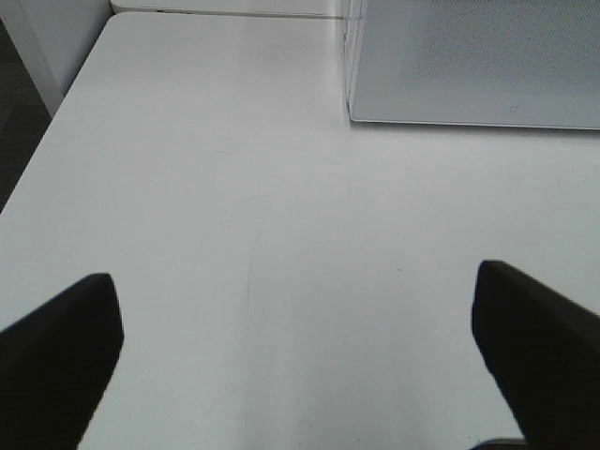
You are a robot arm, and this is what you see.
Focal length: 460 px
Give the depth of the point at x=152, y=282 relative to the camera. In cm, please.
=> 40.6 cm
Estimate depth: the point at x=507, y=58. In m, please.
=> 0.462 m
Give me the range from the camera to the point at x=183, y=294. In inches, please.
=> 15.7 in
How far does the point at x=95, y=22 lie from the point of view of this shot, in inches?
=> 26.1 in
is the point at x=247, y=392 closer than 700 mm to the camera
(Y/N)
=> Y
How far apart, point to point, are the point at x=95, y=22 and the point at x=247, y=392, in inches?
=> 22.3 in
